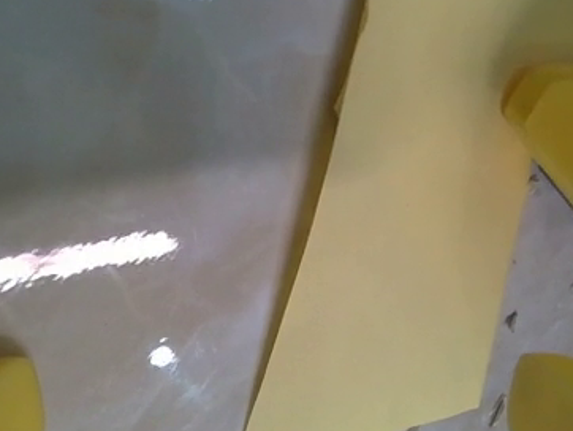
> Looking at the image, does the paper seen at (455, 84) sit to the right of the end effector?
Yes.
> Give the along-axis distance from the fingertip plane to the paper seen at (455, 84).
6.4 cm.
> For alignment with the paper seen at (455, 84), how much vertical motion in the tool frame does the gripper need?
2.4 cm up.
